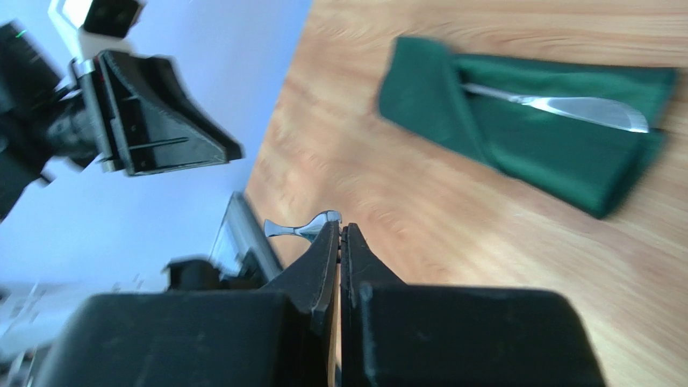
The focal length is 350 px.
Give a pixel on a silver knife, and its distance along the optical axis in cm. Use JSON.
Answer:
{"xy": [565, 105], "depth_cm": 23.6}

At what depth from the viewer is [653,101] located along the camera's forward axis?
19.7 centimetres

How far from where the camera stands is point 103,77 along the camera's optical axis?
270mm

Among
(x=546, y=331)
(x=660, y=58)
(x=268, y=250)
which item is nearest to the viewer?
(x=546, y=331)

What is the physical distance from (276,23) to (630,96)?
0.63m

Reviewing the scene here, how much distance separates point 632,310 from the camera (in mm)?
198

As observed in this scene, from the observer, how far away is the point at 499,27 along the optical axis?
30.9cm

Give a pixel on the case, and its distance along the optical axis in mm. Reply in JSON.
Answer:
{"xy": [524, 129], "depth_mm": 255}

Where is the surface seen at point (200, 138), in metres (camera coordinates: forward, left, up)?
(0.277, 0.112, 0.043)

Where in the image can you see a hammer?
(303, 227)

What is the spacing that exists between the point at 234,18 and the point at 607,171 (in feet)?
2.16

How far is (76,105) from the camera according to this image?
29.6cm

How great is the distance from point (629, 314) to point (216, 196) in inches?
29.76

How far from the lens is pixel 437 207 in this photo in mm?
328

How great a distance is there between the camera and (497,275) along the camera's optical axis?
268mm

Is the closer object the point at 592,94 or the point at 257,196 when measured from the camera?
the point at 592,94

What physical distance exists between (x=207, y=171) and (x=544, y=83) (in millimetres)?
684

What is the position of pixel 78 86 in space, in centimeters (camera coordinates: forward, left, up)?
(29.3, 22.3, 9.0)

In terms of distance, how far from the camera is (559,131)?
0.23 meters

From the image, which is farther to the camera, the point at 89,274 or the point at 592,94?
the point at 89,274
